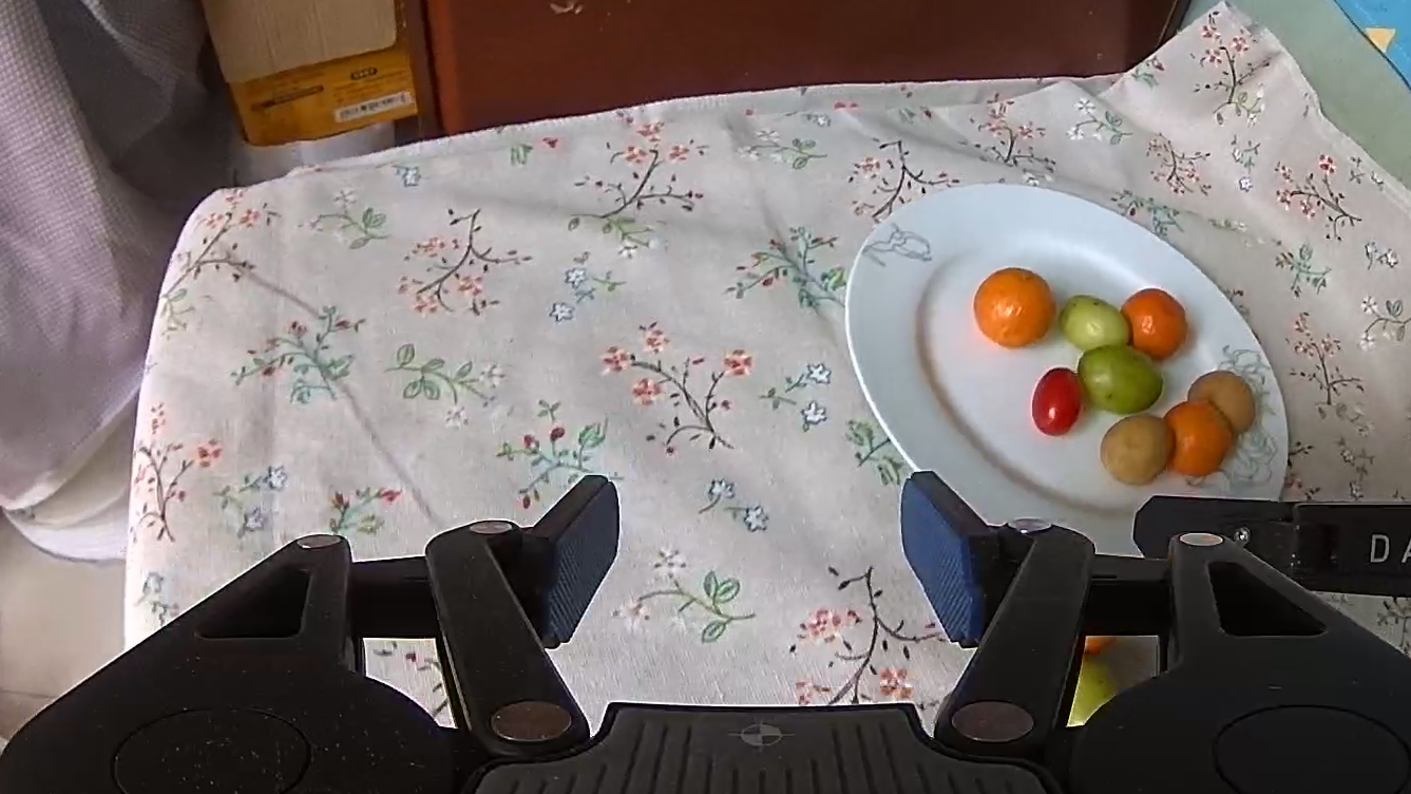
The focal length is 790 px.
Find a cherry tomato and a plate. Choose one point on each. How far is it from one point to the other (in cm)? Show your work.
Cherry tomato: pixel (1057, 399), depth: about 27.8 cm
Plate: pixel (952, 399), depth: about 28.6 cm
Offset in the image plane: about 3.9 cm
Depth offset = 28.6 - 27.8 = 0.8 cm
Total distance = sqrt(offset in the image plane^2 + depth offset^2) = sqrt(3.9^2 + 0.8^2) = 4.0 cm
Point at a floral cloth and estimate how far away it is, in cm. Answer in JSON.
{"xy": [401, 346], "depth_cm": 27.9}
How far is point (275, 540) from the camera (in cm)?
21.8
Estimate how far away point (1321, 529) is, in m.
0.132
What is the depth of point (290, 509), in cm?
22.6
